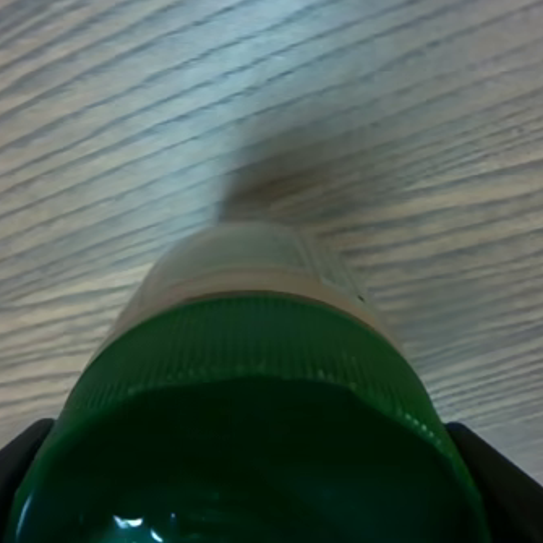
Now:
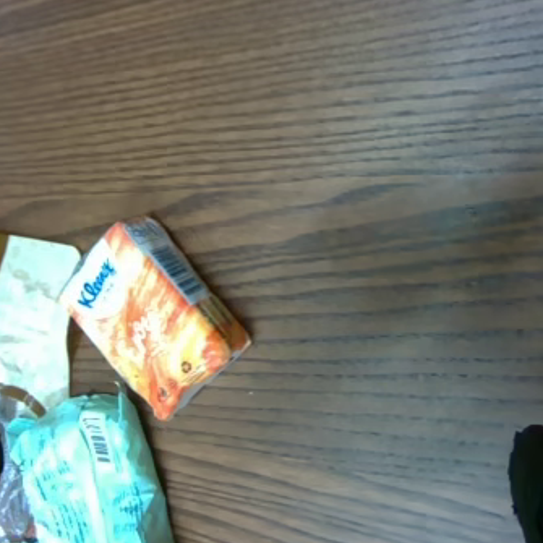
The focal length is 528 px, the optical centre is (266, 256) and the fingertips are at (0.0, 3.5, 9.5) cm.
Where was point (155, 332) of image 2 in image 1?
out of view
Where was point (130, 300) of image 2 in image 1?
out of view
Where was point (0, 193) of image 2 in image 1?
out of view
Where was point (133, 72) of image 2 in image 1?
out of view
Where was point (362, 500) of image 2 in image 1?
[19, 328]
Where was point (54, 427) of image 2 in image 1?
out of view
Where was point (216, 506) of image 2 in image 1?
out of view
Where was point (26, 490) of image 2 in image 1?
out of view
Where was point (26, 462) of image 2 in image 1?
out of view
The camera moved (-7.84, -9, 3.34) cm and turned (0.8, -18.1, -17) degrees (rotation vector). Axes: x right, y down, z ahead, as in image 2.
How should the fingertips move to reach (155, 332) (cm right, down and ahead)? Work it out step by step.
In image 1: out of view, so can't triangulate
Estimated depth ≈ 21.6 cm
Right of the camera = (x - centre x) × depth / focal length = (155 - 266) × 21.6 / 528 = -4.5 cm
Down from the camera = (y - centre y) × depth / focal length = (332 - 256) × 21.6 / 528 = 3.1 cm
From the fingertips = (right, down, depth) - fingertips = (-4.5, 3.1, 21.6) - (0.0, 3.5, 9.5) = (-4.5, -0.4, 12.1) cm
Would closing now pinch that exact spot? no
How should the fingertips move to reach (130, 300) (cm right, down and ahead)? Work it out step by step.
In image 1: out of view, so can't triangulate
Estimated depth ≈ 22.1 cm
Right of the camera = (x - centre x) × depth / focal length = (130 - 266) × 22.1 / 528 = -5.7 cm
Down from the camera = (y - centre y) × depth / focal length = (300 - 256) × 22.1 / 528 = 1.8 cm
From the fingertips = (right, down, depth) - fingertips = (-5.7, 1.8, 22.1) - (0.0, 3.5, 9.5) = (-5.7, -1.7, 12.6) cm
Would closing now pinch that exact spot? no
